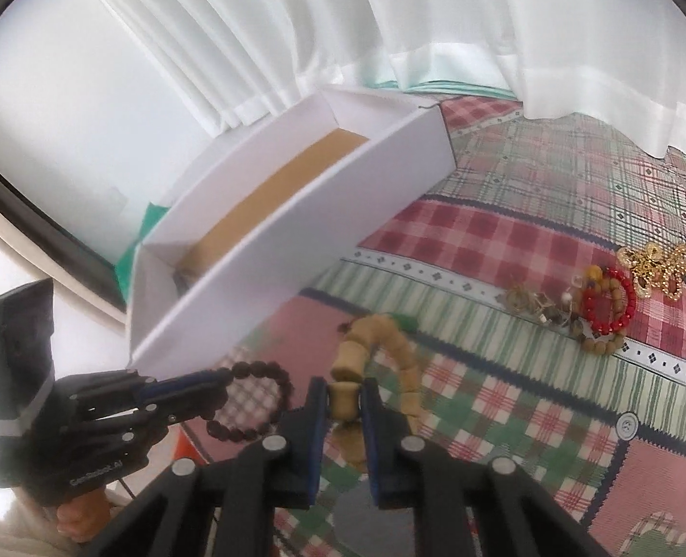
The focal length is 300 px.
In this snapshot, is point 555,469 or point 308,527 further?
point 308,527

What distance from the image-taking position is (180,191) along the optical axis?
86.4cm

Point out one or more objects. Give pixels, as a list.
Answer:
- red bead bracelet (609, 306)
- black bracelet (282, 386)
- tan wooden bead bracelet (398, 347)

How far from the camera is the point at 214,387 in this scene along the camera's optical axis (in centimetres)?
16.0

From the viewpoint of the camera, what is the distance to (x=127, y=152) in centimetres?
80.2

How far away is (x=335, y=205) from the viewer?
0.30m

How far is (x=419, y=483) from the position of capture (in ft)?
0.19

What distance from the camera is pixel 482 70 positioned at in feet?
1.31

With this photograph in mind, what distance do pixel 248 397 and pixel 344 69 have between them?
650 mm

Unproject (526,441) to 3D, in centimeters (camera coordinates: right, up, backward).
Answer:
(13.7, -11.7, -16.5)

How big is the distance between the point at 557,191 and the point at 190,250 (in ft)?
2.02

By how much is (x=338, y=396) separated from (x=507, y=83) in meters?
0.55

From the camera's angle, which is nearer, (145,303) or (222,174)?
(145,303)

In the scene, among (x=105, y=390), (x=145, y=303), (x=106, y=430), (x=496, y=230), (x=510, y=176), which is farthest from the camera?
(x=145, y=303)

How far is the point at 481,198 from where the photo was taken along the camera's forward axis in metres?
0.30

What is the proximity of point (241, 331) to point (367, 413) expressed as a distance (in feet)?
0.93

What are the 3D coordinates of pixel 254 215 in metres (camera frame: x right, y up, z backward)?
(-0.150, 0.110, -0.489)

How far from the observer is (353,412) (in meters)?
0.11
